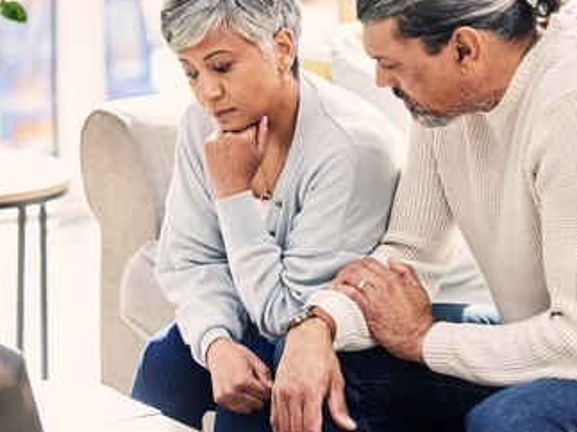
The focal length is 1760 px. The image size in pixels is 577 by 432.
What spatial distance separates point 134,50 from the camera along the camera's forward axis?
17.7ft

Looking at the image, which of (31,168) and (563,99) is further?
(31,168)

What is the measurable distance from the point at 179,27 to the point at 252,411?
1.71 feet

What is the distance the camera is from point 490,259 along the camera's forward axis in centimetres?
229

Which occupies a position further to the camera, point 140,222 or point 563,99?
point 140,222

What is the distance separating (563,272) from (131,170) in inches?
41.0

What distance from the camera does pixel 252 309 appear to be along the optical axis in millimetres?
2401

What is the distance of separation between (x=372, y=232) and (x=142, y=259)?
56 cm

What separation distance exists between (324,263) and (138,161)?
62 centimetres

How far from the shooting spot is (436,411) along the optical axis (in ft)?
7.51

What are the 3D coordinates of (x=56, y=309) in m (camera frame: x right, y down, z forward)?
(-0.55, 0.22, 4.16)

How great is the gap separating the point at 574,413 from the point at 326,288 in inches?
18.4

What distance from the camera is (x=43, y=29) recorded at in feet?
16.8

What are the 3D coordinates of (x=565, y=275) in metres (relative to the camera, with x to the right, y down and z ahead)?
(0.33, 0.07, 2.11)

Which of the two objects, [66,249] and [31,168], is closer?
[31,168]

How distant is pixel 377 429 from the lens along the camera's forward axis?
89.3 inches

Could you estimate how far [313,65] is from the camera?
10.4 ft

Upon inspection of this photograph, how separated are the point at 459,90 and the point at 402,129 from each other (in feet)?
2.50

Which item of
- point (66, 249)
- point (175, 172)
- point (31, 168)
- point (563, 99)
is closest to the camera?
point (563, 99)

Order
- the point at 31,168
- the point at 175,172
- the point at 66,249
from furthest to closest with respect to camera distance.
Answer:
1. the point at 66,249
2. the point at 31,168
3. the point at 175,172

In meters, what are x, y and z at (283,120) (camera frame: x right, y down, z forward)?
(-0.01, -0.13, 2.45)

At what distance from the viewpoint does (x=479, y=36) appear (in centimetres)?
217

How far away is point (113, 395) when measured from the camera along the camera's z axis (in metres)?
2.28
